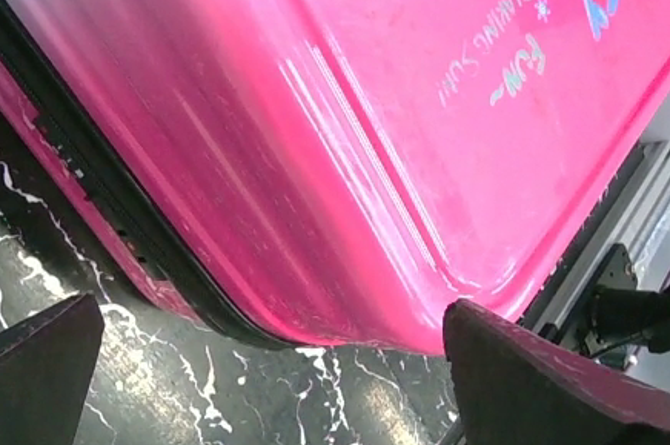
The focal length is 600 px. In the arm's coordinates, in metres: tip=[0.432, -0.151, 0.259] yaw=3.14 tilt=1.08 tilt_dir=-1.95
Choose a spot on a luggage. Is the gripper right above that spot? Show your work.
Luggage: at (337, 97)
Spot straight below the gripper: (34, 298)
Error right in the image ~ 0.027 m
Error up in the image ~ 0.062 m
Image right, in the arm's axes = (cos(yaw), sin(yaw)) = (cos(3.14), sin(3.14)) = (-1.000, 0.002)
Image up, in the arm's axes = (-sin(yaw), cos(yaw)) = (-0.002, -1.000)
Move = error right * image right + error up * image up = 0.027 * (-1.000, 0.002) + 0.062 * (-0.002, -1.000) = (-0.027, -0.062) m
New position = tip + move = (0.432, -0.151) + (-0.027, -0.062) = (0.405, -0.213) m
Distance to move = sqrt((-0.027)**2 + (-0.062)**2) = 0.068 m
Lined up (within 0.02 m)? 0.068 >= 0.02, so no
